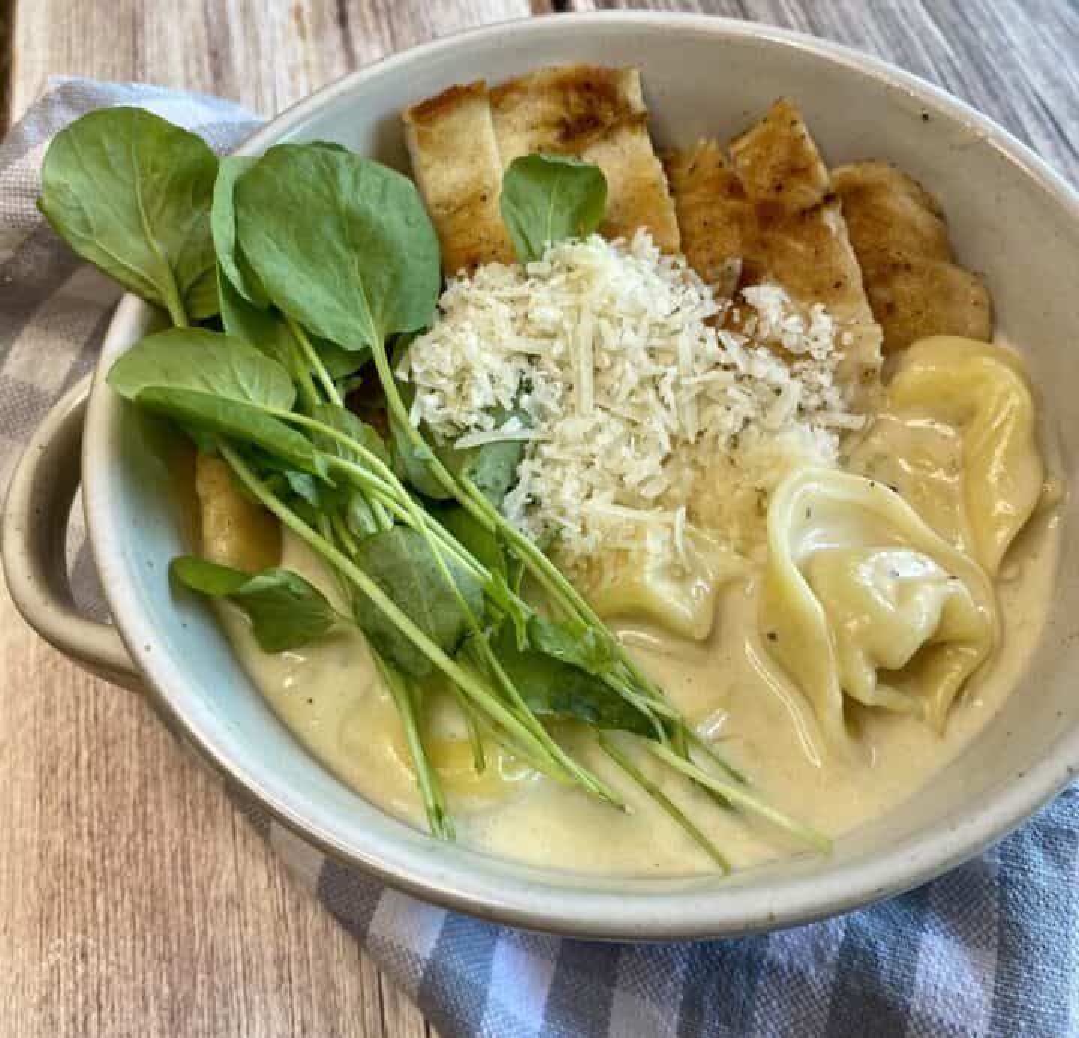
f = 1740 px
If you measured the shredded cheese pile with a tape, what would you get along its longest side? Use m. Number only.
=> 0.065
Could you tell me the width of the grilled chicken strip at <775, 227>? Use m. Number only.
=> 0.023
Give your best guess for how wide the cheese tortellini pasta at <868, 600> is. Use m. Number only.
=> 0.039
